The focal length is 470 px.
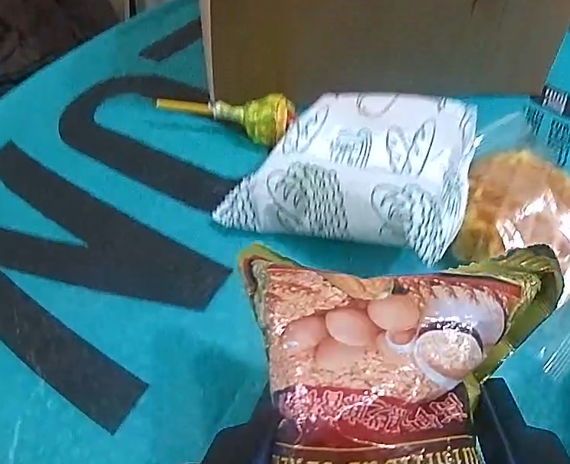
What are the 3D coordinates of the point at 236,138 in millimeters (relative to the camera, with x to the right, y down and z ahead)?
(-27, -51, 253)

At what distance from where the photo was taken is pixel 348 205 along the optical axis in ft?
0.585

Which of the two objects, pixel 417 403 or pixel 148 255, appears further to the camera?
pixel 148 255

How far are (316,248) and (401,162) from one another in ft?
0.183

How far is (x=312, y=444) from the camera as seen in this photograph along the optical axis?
0.264 feet

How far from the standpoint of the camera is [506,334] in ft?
0.317

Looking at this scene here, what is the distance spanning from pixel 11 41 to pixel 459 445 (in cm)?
81.9

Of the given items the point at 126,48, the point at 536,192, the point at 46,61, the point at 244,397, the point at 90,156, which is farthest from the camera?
the point at 46,61

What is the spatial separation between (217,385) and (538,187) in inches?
6.36

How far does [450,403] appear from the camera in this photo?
0.084 meters

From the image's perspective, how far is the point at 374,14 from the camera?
224 mm

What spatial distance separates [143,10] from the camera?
89.5cm

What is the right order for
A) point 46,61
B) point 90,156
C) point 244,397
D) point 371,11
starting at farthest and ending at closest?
point 46,61
point 90,156
point 371,11
point 244,397

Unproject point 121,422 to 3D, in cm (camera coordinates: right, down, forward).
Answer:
(-6.2, 6.6, 15.4)

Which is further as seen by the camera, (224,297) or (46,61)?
(46,61)

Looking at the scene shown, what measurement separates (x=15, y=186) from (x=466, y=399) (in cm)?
24.0

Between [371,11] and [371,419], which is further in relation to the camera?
[371,11]

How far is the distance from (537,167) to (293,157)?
0.391 feet

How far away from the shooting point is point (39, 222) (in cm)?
21.3

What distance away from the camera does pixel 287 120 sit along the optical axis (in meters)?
0.235

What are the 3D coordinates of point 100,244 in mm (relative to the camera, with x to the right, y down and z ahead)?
(-86, 4, 206)

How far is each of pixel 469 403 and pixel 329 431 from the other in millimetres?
32

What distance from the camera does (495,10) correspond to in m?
0.229
